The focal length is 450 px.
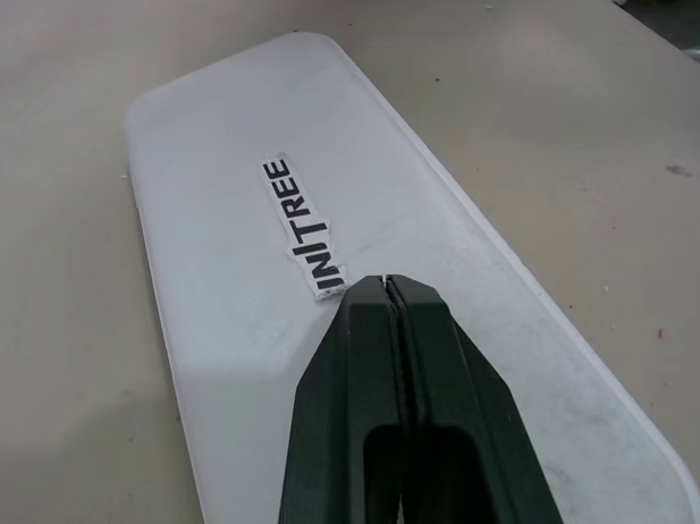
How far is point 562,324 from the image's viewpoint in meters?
0.090

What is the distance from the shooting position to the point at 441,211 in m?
0.112

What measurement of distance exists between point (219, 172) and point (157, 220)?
0.074ft

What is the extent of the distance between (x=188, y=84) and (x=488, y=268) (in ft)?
0.421

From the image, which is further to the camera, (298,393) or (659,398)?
(659,398)

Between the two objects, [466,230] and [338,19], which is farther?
[338,19]

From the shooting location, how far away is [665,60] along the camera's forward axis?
157 mm

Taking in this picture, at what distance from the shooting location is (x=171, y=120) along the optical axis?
5.92 inches

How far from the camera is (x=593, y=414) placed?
0.081 m

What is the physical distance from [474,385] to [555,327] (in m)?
0.035

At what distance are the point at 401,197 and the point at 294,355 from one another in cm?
4.9

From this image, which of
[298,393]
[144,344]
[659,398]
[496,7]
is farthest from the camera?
[496,7]

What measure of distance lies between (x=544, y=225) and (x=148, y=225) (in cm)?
11.3

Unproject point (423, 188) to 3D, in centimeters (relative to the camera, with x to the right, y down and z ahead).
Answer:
(1.9, -1.9, 11.7)

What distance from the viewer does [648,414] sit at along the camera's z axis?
3.74 inches

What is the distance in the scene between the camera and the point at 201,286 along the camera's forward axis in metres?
0.113

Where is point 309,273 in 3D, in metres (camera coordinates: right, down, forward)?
(-0.010, 0.003, 0.108)

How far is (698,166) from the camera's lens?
0.130m

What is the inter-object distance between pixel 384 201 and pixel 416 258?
0.77 inches

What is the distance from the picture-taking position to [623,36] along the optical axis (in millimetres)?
167

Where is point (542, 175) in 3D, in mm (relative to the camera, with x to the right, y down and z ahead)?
(59, -26, 136)

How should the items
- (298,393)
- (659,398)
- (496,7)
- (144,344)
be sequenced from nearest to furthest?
(298,393), (659,398), (144,344), (496,7)
